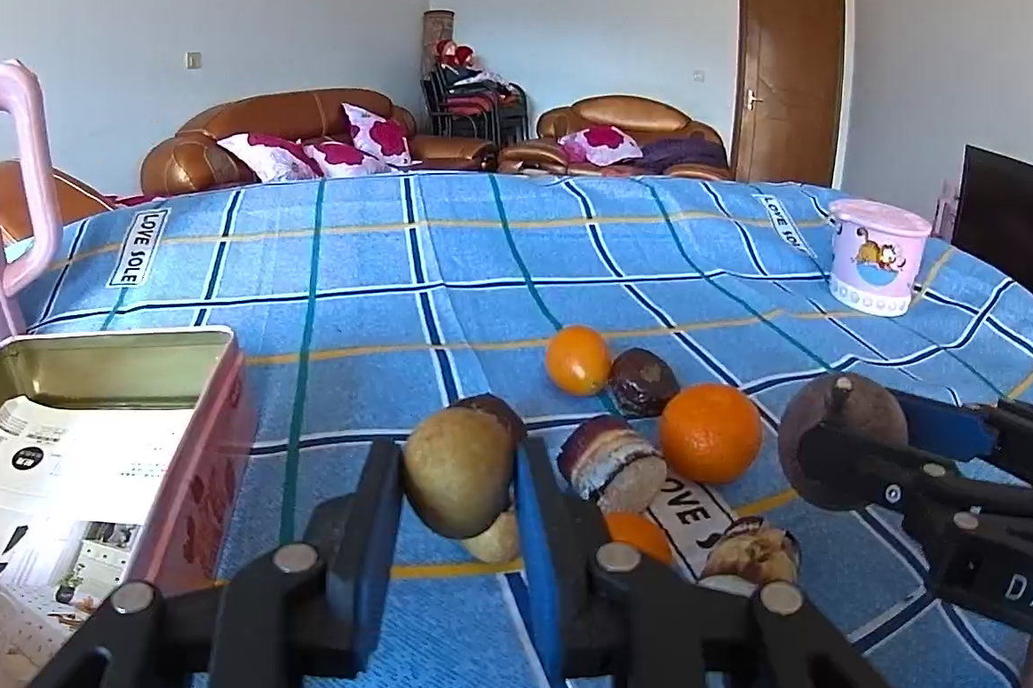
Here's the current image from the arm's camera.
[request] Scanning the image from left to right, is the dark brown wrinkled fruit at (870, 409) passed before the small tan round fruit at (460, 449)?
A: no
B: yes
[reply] A: no
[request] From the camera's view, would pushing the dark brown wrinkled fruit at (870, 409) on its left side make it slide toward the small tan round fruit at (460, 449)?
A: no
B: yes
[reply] A: no
